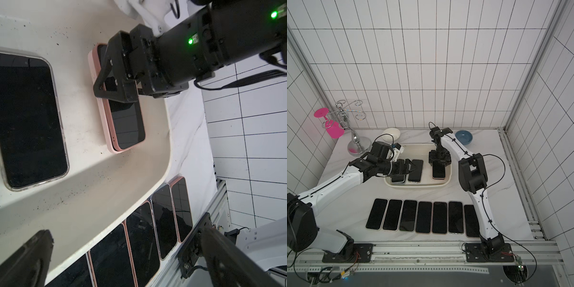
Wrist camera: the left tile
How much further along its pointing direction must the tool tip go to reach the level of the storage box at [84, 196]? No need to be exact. The storage box at [84, 196] is 13 cm ahead.
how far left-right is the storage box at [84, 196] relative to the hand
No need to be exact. It's 6 cm left.
